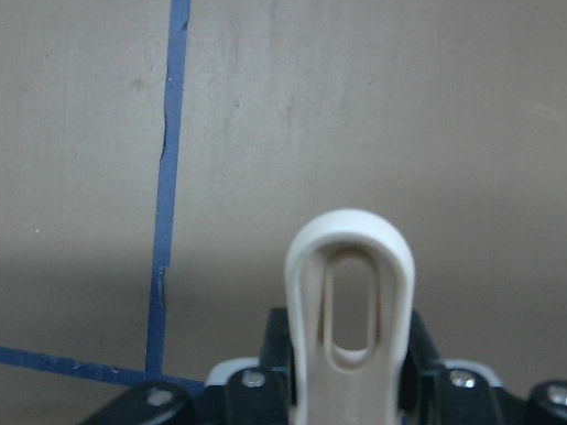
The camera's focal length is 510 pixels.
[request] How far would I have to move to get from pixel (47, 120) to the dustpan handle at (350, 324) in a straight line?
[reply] 20.4 centimetres
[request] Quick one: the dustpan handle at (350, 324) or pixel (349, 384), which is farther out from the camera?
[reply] The dustpan handle at (350, 324)
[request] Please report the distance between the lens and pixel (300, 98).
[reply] 26.4 centimetres
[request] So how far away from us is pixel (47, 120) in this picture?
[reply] 29.6 centimetres
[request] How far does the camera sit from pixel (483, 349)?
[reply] 24.3 centimetres
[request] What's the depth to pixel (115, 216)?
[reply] 28.6 centimetres
